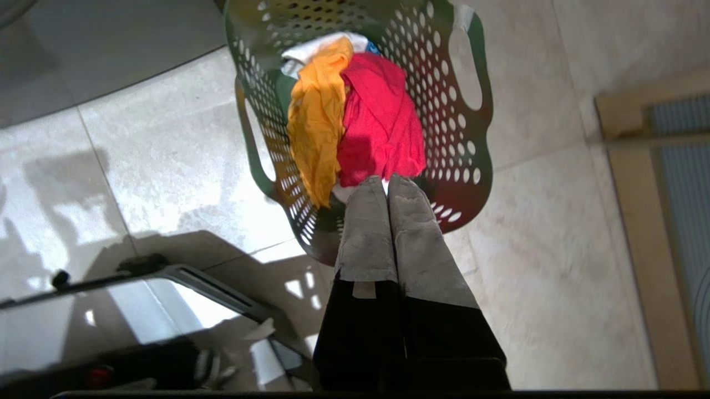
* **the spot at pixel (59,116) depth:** 69 centimetres.
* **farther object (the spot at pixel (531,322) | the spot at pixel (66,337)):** The spot at pixel (531,322).
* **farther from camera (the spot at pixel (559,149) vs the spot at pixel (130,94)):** The spot at pixel (559,149).
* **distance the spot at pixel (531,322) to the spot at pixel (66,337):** 88 centimetres.
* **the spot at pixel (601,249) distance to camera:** 83 centimetres.
